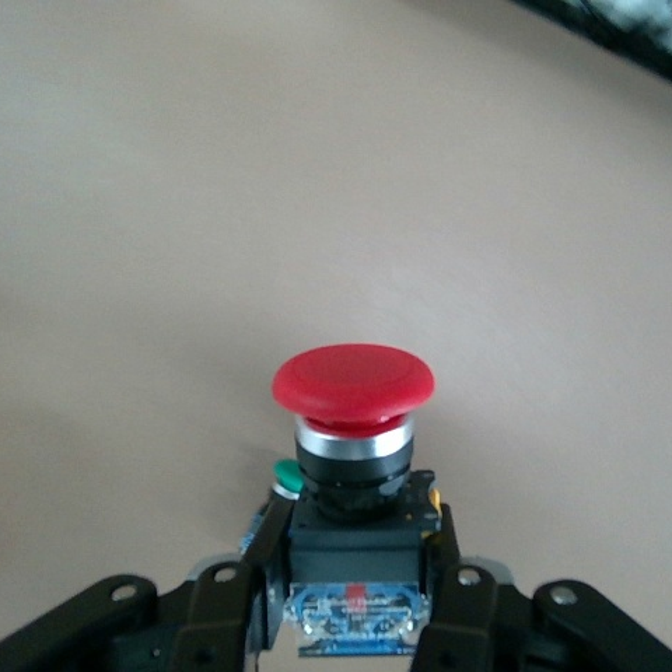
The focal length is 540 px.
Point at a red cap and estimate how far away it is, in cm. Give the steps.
Position in the image: (350, 388)
Opposite edges: (272, 389), (433, 389)
Size in pixels = 433 - 272 = 161 px
True size ≈ 4.0 cm
Depth = focal length × true size / size in pixels = 540 × 4.0 / 161 = 13.4 cm
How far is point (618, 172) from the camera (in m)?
0.413
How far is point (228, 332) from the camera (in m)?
0.419
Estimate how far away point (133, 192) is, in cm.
42.1
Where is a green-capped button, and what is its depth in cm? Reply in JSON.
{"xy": [282, 465], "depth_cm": 39.6}
